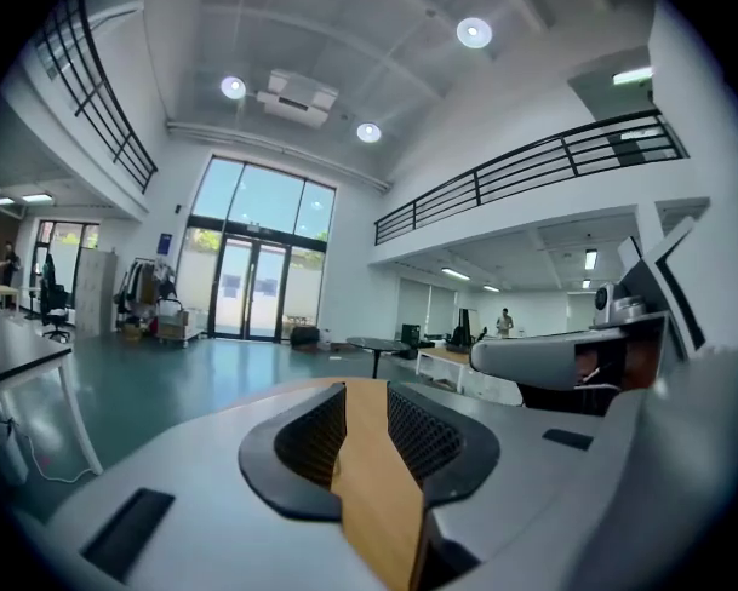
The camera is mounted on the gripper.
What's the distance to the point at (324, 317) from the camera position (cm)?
The depth is 423.2 centimeters.
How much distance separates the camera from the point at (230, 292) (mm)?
3377 millimeters from the camera.
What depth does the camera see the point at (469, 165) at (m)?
The point at (469, 165) sits about 2.502 meters away.
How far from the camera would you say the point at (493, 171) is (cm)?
Maybe 211.4 centimeters.
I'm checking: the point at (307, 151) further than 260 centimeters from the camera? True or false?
True.
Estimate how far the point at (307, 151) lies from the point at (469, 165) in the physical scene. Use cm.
Close to 345.3 centimeters.
